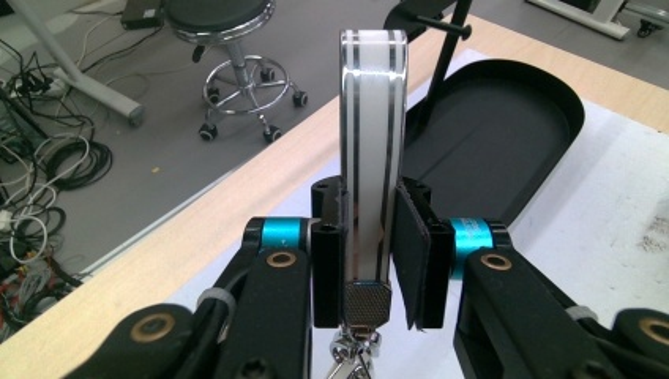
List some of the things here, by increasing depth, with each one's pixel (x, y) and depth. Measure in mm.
black oval tray: [496, 130]; 400 mm
black cable: [59, 291]; 938 mm
black cable: [65, 277]; 959 mm
black cable: [19, 231]; 1058 mm
black round stool: [242, 84]; 1206 mm
black cable: [98, 161]; 1215 mm

